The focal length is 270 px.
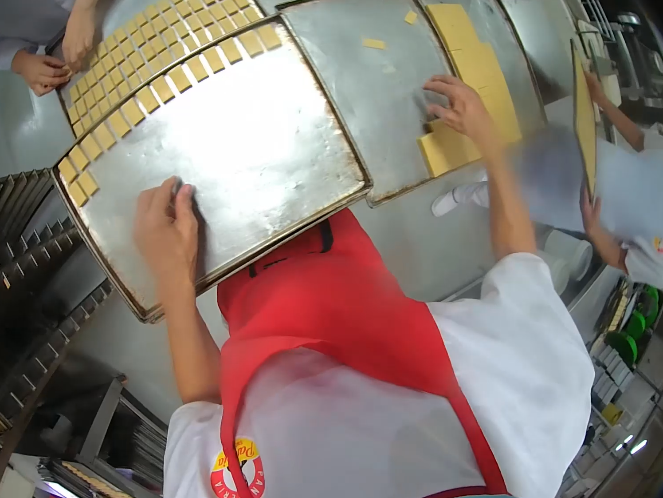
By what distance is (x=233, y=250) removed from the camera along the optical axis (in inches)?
15.41

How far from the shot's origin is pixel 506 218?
377 mm

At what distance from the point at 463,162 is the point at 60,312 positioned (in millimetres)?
2070

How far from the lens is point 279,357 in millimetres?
250

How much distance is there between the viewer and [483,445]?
0.137 m

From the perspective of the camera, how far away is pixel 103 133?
271mm

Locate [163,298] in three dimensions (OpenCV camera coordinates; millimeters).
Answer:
(-225, 64, 313)

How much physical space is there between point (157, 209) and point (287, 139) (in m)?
0.208

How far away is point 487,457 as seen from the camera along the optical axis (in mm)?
128

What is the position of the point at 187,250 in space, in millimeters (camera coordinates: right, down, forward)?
(-171, 1, 294)

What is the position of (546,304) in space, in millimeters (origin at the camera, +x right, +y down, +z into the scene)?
(238, 56, 226)

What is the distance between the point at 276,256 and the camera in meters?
0.480

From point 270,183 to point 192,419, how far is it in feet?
1.106

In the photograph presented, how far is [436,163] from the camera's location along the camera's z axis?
51.4 cm

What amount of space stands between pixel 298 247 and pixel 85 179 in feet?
1.327

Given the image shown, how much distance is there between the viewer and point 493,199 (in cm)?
38.5

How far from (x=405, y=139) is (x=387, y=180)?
0.309 ft
